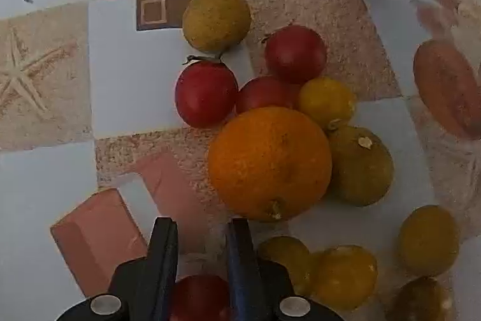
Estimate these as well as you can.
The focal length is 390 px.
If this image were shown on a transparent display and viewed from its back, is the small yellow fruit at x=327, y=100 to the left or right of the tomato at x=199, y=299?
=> Left.
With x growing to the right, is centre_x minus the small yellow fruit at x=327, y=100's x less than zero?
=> Yes.
